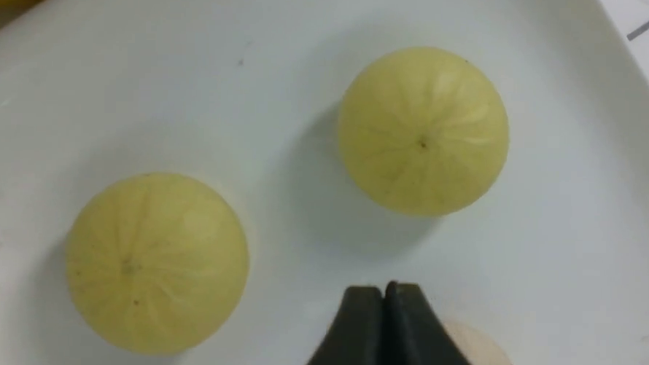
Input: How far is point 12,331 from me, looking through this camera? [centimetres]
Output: 22.8 cm
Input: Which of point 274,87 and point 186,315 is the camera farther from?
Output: Point 274,87
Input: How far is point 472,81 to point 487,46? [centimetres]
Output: 4.1 cm
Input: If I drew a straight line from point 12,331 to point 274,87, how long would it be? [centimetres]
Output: 12.1 cm
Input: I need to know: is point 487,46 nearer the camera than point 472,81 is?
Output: No
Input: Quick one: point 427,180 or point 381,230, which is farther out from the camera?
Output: Point 381,230
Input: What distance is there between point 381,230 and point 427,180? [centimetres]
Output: 4.1 cm
